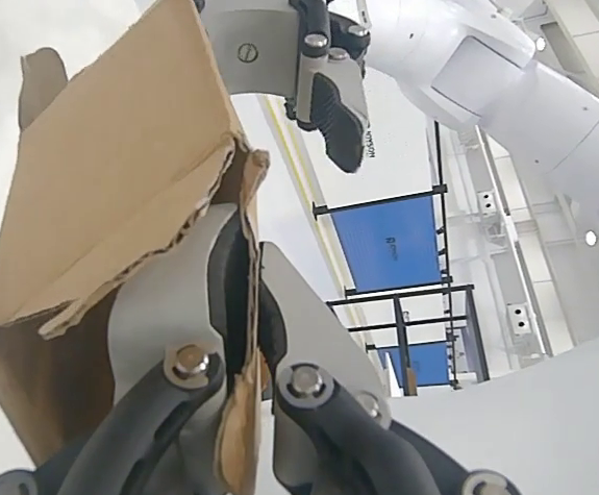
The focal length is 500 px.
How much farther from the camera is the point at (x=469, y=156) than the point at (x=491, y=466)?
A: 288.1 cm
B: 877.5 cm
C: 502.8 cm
C
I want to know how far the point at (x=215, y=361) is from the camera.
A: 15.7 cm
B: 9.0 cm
B
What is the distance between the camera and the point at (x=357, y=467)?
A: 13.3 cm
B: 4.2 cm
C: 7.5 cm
C
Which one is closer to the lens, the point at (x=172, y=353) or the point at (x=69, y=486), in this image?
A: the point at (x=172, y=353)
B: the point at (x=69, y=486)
B
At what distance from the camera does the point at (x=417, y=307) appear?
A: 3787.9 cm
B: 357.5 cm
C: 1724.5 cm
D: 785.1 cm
B
